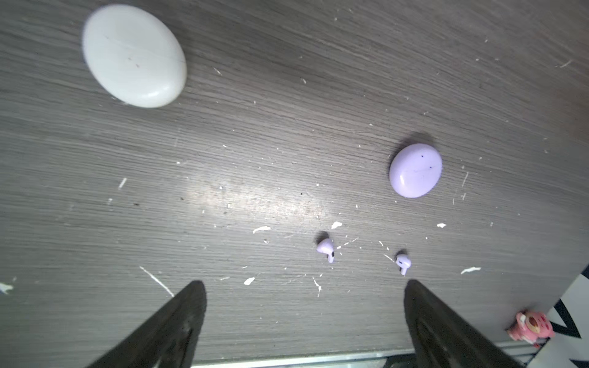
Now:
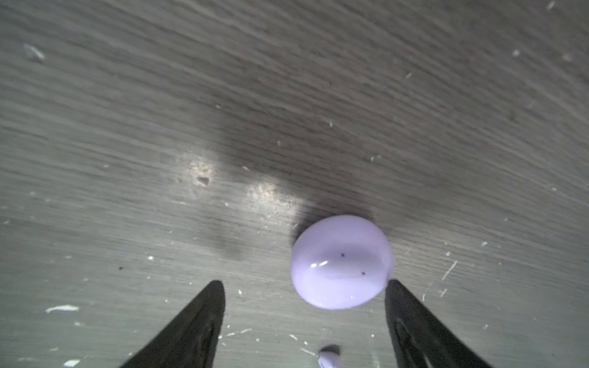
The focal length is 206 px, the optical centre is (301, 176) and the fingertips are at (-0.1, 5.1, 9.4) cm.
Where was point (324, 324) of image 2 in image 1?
[399, 230]
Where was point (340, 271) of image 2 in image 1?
[420, 167]
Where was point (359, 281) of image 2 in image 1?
[428, 174]
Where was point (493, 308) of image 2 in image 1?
[493, 207]
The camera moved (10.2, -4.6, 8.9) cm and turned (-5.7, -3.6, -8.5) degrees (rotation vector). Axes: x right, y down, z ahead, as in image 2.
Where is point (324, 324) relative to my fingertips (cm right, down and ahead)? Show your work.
In image 1: (399, 230)
Lens distortion: small
Corrected for the turn = (399, 230) rotated by (5.7, 3.6, 8.5) degrees = (405, 225)
Disparity in y = 225 - 324 = -99 px
Pixels from centre = 225 - 176 = 49 px
Depth = (focal length * move down - pixels from centre * move ahead) / disparity = (206 * (-4.6) - 49 * 8.9) / (-99) = (-947.6 - 436.1) / (-99) = -1383.7 / (-99) = 14.0 cm
Right of the camera: about 1.5 cm
Down from the camera: about 9.5 cm
Offset = (right, down, depth) - fingertips = (1.5, 9.5, 14.0) - (-0.1, 5.1, 9.4) = (1.6, 4.4, 4.6) cm
Between the fingers? no
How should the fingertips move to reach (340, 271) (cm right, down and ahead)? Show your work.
In image 1: (420, 167)
Lens distortion: small, but non-square pixels can throw off triangulation
Depth: about 8.8 cm
Right of the camera: about 1.6 cm
Down from the camera: about 3.8 cm
Offset = (right, down, depth) - fingertips = (1.6, 3.8, 8.8) - (-0.1, 5.1, 9.4) = (1.7, -1.3, -0.6) cm
Between the fingers? maybe
